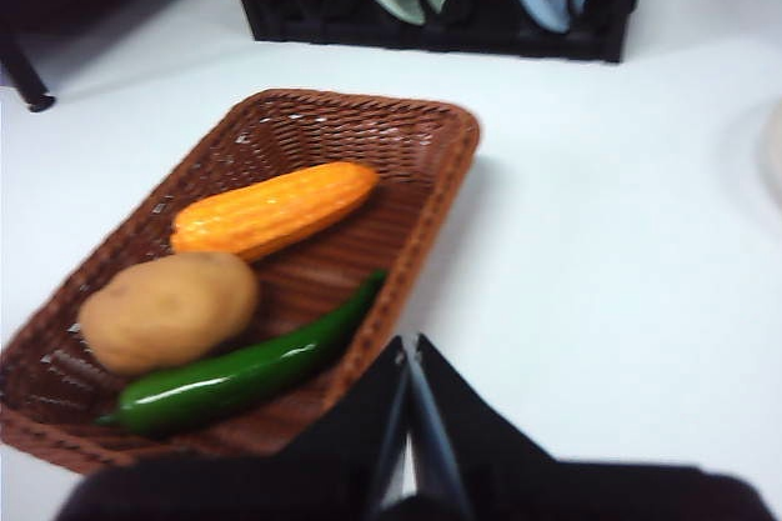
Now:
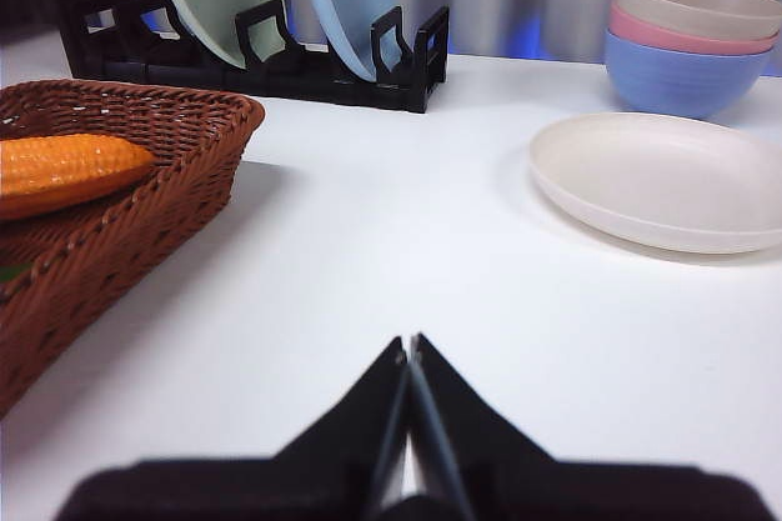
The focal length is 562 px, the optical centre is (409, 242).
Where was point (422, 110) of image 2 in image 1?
[619, 59]
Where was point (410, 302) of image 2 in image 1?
[650, 341]
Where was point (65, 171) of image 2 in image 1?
[314, 209]
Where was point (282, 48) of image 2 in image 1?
out of view
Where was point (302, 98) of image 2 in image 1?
[484, 50]
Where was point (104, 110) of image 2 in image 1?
[319, 119]
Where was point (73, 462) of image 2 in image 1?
hidden
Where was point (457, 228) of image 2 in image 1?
[686, 237]
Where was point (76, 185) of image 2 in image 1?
[323, 219]
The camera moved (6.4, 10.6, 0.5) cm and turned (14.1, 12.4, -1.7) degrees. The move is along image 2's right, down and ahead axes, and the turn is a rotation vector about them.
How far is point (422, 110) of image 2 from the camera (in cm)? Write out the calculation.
Same point in image 1: (619, 59)
Lens distortion: small
With the camera's turn undone = (619, 59) rotated by (-14.1, -12.4, 1.7) degrees = (485, 213)
Shift in y = 213 − 110 = 103 px
Pixels from centre = 213 − 242 = -29 px
Depth = (focal length × move down − pixels from centre × move ahead) ÷ shift = (562 × 10.6 − (-29) × 0.5) ÷ 103 = (5957.2 − (-14.5)) ÷ 103 = 5971.7 ÷ 103 = 58.0 cm
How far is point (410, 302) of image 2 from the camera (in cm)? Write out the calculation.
Same point in image 1: (650, 341)
Lens distortion: small
With the camera's turn undone = (650, 341) rotated by (-14.1, -12.4, 1.7) degrees = (523, 487)
Shift in y = 487 − 302 = 185 px
Pixels from centre = 487 − 242 = 245 px
Depth = (focal length × move down − pixels from centre × move ahead) ÷ shift = (562 × 10.6 − 245 × 0.5) ÷ 185 = (5957.2 − 122.5) ÷ 185 = 5834.7 ÷ 185 = 31.5 cm
